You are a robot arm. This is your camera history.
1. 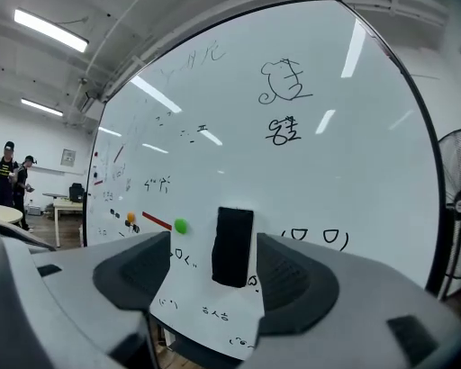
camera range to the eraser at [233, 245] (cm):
17.9
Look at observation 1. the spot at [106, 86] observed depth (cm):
157.5
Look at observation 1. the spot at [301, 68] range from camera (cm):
18.1
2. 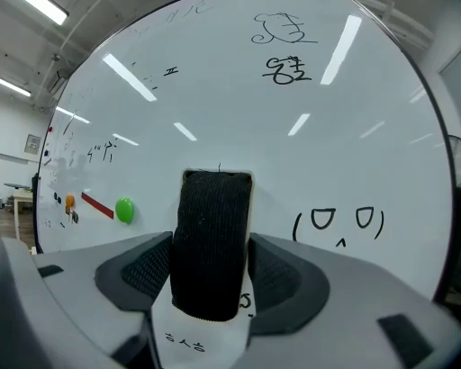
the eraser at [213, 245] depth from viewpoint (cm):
9.6
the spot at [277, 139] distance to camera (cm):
11.2
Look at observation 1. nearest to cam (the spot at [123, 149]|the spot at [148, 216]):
spot at [148, 216]
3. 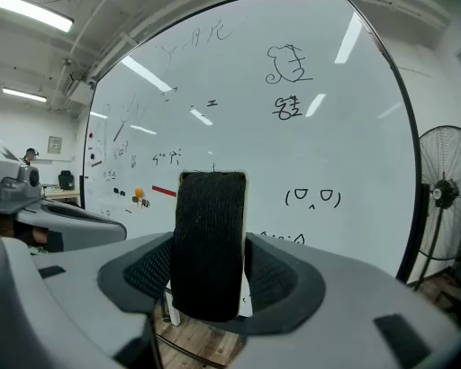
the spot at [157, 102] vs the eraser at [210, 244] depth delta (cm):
19.9
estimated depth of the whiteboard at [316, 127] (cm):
20.4
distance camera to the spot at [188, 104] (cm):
26.7
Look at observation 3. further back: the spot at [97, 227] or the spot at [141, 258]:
spot at [97, 227]
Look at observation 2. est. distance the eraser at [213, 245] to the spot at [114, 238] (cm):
14.3
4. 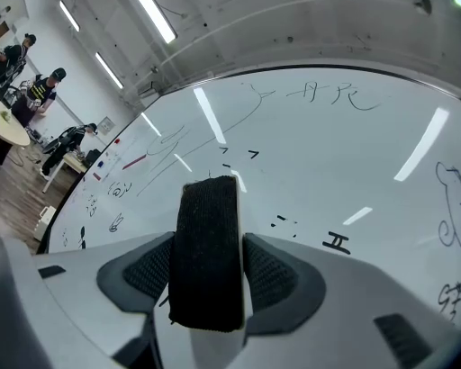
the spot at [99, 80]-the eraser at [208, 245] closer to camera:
eraser at [208, 245]
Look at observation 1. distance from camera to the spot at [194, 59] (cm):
27.9
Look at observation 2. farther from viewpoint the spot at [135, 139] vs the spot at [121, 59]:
spot at [121, 59]
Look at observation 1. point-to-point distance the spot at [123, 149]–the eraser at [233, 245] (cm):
45.1
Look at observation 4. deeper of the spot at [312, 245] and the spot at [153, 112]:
spot at [153, 112]
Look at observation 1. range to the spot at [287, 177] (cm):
18.8
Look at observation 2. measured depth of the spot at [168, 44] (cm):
14.6
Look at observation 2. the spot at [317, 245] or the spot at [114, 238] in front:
spot at [317, 245]
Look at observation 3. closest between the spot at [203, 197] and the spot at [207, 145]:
spot at [203, 197]
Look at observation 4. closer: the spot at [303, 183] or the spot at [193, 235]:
spot at [193, 235]
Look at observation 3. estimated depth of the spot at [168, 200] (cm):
30.0
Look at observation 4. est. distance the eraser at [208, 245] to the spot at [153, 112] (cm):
56.1
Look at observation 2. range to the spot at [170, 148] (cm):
12.8
